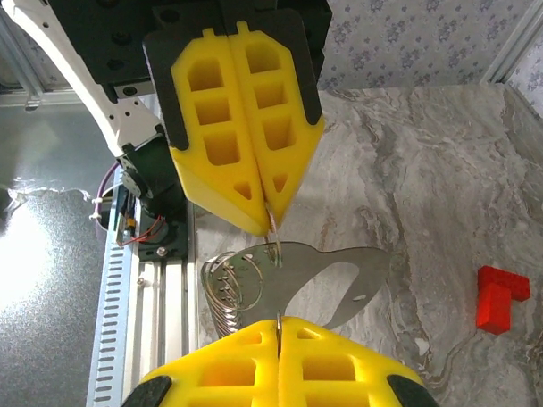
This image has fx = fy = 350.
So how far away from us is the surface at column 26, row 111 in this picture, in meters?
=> about 0.659 meters
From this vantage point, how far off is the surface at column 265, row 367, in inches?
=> about 2.6 inches
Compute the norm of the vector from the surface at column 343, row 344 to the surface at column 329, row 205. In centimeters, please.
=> about 51.0 centimeters
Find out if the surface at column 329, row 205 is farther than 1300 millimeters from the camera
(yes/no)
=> no
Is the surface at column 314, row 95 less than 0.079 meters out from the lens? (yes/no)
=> no
